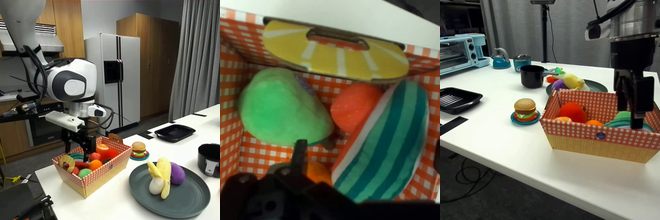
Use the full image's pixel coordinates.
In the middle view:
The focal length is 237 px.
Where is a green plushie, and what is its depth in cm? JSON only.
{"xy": [281, 106], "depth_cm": 17.5}
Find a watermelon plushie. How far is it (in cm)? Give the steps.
Position in the image: (385, 145)
Edge pixels: (361, 127), (419, 161)
Size in pixels = √((419 − 361)² + (161 − 127)²) = 67 px
True size ≈ 4.6 cm
Distance from the camera = focal length × true size ÷ size in pixels = 237 × 4.6 ÷ 67 = 16.3 cm
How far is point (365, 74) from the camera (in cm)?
11.5
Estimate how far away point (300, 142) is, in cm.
14.8
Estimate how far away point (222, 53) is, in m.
0.172
